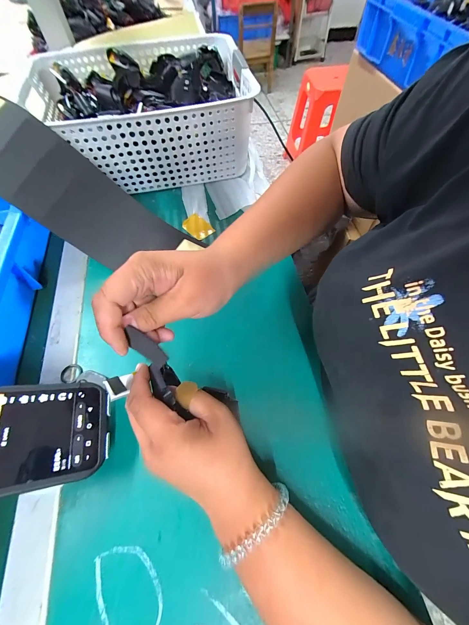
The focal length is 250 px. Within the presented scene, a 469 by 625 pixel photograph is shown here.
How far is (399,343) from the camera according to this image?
177mm

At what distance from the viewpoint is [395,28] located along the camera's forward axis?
616mm

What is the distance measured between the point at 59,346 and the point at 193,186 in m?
0.33

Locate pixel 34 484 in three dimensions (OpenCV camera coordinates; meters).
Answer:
(-0.159, 0.136, 0.202)

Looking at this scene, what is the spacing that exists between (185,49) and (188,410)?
618 millimetres

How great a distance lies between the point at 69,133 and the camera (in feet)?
1.12

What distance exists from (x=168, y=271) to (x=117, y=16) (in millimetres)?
881

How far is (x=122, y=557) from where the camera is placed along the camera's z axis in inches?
8.65

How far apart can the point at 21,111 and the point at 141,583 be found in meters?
0.53

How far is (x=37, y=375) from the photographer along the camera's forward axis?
0.30 meters

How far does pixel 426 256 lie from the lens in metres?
0.17

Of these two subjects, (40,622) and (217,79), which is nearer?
(40,622)

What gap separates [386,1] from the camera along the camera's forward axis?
0.63 meters

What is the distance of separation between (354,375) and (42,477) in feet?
0.88

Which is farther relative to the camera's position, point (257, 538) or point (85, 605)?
point (85, 605)

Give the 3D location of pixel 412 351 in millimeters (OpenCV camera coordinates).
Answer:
(121, 27, 173)

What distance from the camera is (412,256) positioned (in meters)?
0.18

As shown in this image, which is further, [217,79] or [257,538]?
[217,79]

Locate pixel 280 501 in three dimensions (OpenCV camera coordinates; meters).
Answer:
(0.035, 0.144, 0.194)

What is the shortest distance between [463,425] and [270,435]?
163 millimetres

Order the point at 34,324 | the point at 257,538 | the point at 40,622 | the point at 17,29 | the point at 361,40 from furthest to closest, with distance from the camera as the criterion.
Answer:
the point at 361,40, the point at 17,29, the point at 34,324, the point at 40,622, the point at 257,538

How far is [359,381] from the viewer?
208 mm

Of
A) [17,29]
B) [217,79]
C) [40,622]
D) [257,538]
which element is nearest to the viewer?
[257,538]
